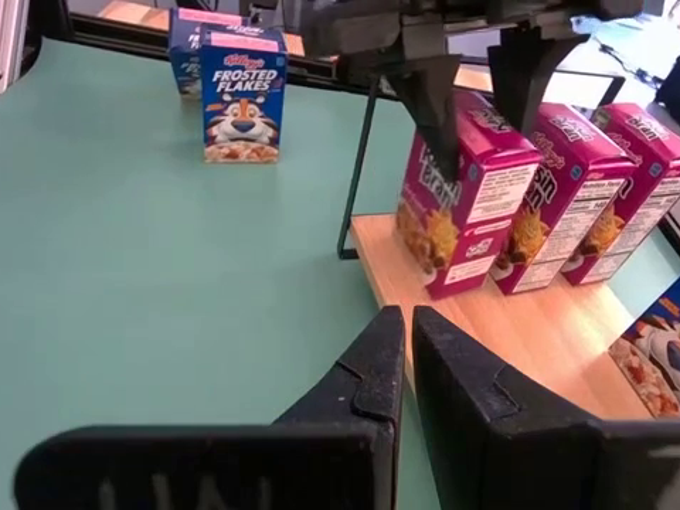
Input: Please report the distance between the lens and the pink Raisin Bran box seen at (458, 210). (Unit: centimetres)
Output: 27.0
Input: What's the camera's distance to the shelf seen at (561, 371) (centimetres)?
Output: 29.7
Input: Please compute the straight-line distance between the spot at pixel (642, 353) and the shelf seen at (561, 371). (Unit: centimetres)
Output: 5.3
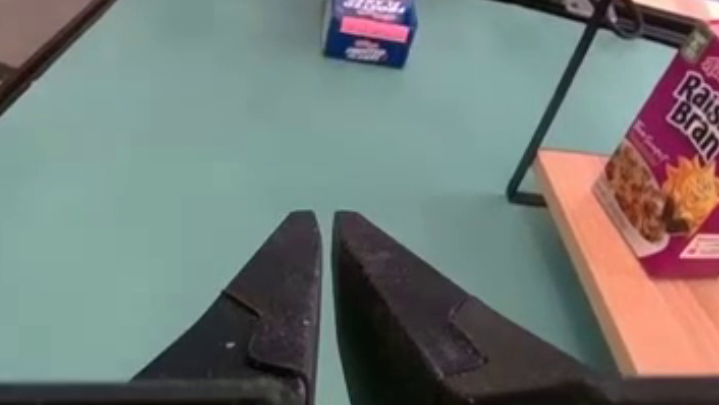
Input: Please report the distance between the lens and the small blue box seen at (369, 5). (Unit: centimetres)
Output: 53.4
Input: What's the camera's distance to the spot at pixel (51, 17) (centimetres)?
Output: 198.8
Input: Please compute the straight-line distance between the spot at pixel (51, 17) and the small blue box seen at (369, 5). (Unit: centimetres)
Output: 181.4
